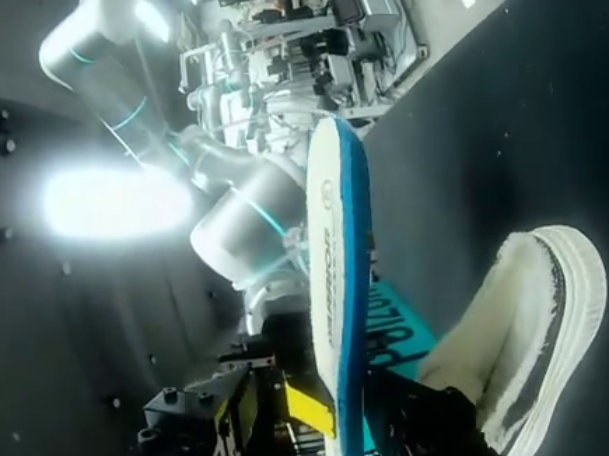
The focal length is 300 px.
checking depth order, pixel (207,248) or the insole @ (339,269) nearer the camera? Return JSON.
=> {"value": "insole @ (339,269)"}
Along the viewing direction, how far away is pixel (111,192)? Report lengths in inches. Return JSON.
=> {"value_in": 79.8}
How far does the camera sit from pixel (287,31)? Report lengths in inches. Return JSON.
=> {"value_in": 67.2}
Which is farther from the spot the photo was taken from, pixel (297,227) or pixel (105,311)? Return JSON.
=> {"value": "pixel (105,311)"}
